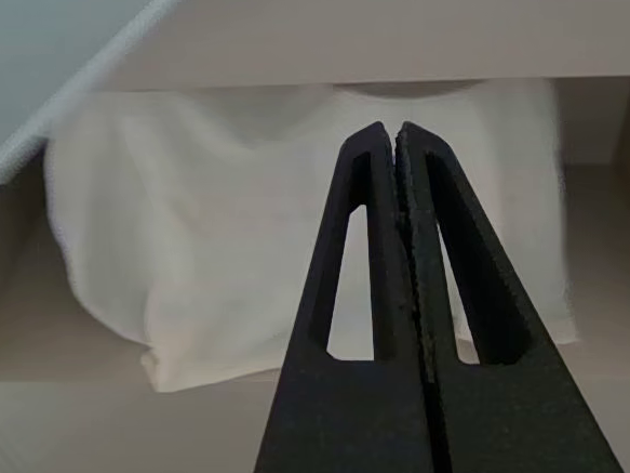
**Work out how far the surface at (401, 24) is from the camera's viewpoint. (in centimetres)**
Roughly 45.1cm

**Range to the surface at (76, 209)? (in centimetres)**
Roughly 71.6cm

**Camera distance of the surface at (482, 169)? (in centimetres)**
Roughly 64.6cm

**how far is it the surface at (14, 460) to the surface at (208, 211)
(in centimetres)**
Roughly 48.2cm

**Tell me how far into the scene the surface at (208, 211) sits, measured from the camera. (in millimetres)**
Roughly 712mm

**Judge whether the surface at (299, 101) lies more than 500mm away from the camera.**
Yes

